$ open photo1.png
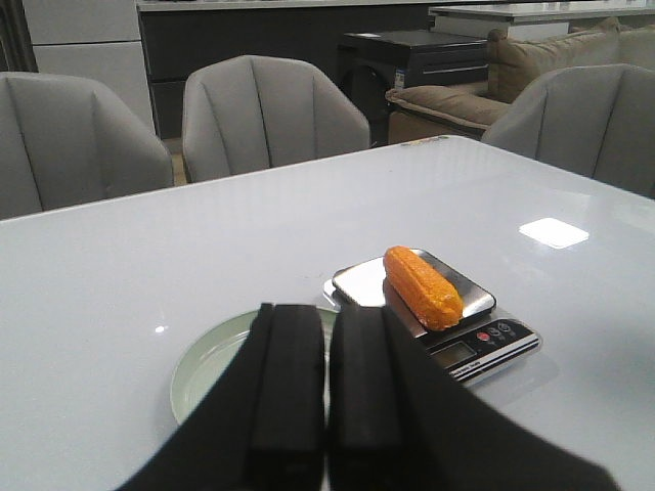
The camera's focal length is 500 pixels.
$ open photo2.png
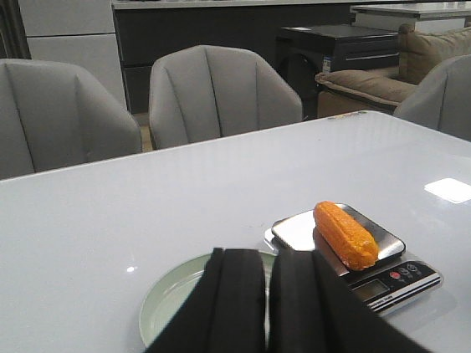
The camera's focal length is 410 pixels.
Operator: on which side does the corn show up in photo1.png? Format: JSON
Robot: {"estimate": "right"}
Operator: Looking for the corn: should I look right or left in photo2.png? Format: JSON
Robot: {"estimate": "right"}
